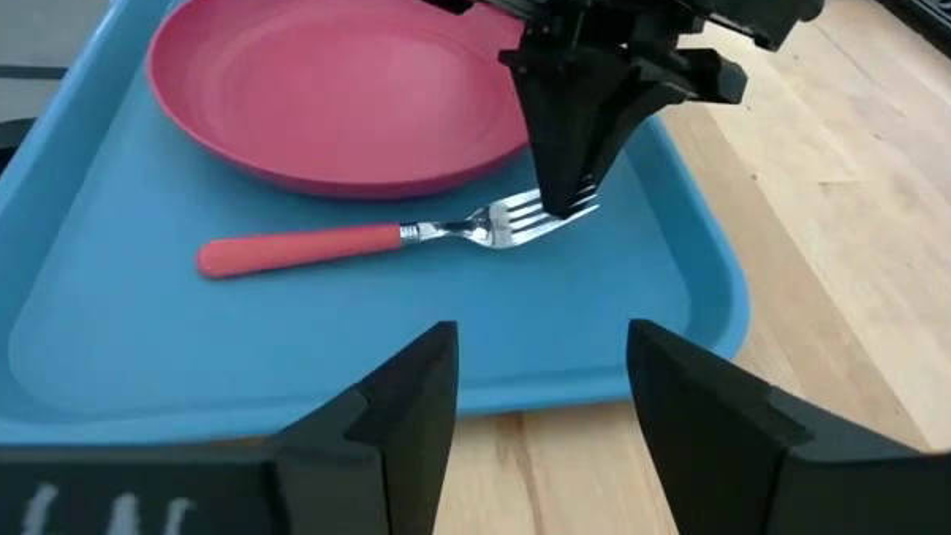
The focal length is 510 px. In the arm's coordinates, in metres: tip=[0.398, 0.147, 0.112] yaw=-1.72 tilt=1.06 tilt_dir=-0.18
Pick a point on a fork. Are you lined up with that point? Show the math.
Fork: pixel (347, 242)
Where the gripper would land, going straight down: (500, 489)
Gap right in the picture ≈ -0.075 m
Gap up in the picture ≈ 0.107 m
Picture right, in the arm's axes = (cos(yaw), sin(yaw)) = (cos(-1.72), sin(-1.72)) = (-0.149, -0.989)
Picture up, in the arm's axes = (-sin(yaw), cos(yaw)) = (0.989, -0.149)
Move = gap right * picture right + gap up * picture up = -0.075 * (-0.149, -0.989) + 0.107 * (0.989, -0.149) = (0.117, 0.058) m
New position = tip + move = (0.398, 0.147) + (0.117, 0.058) = (0.515, 0.205) m
Distance to move = sqrt(0.117^2 + 0.058^2) = 0.131 m
Lined up (within 0.02 m)? 0.131 >= 0.02, so no
